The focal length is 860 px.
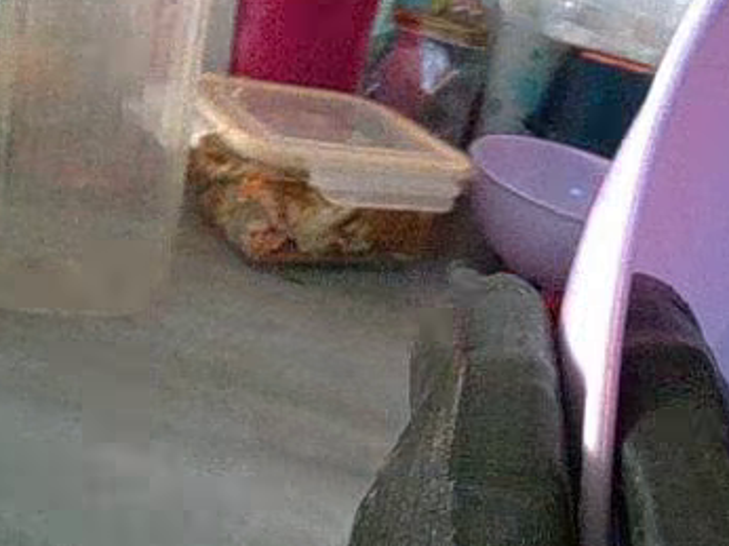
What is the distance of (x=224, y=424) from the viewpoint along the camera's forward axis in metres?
0.29

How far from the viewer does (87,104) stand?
0.32 m

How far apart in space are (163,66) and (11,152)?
63mm

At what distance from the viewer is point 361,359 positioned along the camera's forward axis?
35.3 centimetres

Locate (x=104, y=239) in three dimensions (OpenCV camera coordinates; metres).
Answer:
(-0.098, -0.013, 0.341)

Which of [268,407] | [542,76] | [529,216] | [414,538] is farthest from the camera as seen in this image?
[542,76]

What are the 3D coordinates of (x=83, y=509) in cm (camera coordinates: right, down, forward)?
(-7.4, 6.3, 23.9)

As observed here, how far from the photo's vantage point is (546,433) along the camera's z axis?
0.06 metres

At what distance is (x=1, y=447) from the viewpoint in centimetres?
25.6

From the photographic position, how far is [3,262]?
1.114ft

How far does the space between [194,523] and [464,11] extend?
45.9cm

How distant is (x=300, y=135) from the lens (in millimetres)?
407

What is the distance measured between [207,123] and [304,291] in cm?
8.9

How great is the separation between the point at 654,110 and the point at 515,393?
0.03 m

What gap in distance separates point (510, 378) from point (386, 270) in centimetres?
37.4

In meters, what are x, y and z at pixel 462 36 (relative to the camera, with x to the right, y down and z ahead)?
(0.071, -0.169, 0.604)

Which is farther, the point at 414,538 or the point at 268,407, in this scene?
the point at 268,407

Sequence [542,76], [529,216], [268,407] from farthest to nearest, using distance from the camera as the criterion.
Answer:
[542,76], [529,216], [268,407]

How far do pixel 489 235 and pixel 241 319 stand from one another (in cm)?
17.2

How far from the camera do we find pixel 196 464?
26.7 centimetres

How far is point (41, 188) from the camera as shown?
1.086 ft

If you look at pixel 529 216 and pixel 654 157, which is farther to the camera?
pixel 529 216
